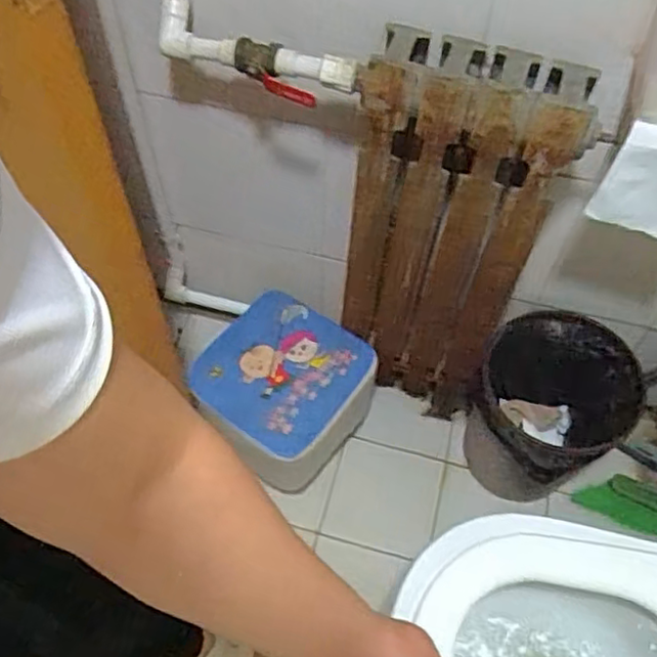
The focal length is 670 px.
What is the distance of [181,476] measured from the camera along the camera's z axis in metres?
0.340

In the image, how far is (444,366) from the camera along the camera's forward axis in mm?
1264

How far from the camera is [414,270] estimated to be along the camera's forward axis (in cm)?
103.4

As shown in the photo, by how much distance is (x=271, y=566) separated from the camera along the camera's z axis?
0.372m

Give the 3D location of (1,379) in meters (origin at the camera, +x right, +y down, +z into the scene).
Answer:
(-0.112, 0.017, 0.230)

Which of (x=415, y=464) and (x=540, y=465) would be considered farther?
(x=415, y=464)

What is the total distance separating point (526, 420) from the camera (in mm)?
1269

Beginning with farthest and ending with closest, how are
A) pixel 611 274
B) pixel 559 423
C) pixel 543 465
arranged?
pixel 559 423, pixel 611 274, pixel 543 465

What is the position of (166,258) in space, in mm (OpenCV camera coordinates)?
(-319, -138, 1320)

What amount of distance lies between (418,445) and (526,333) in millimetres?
322

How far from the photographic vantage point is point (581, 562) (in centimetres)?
82.6

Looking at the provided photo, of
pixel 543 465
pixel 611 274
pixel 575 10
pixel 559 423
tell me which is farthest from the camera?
pixel 559 423

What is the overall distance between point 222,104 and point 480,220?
429 mm

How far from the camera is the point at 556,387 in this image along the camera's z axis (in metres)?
1.229

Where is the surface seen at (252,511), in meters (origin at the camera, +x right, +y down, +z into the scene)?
(-0.042, 0.101, 0.371)

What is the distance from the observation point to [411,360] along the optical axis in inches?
51.30

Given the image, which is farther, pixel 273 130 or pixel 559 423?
pixel 559 423

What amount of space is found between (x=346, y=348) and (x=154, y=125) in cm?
49.0

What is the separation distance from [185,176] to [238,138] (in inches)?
6.27

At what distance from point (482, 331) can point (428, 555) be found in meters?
0.416

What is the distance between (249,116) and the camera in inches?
40.04

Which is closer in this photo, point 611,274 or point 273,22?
point 273,22

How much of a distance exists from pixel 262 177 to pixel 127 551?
87.1 centimetres
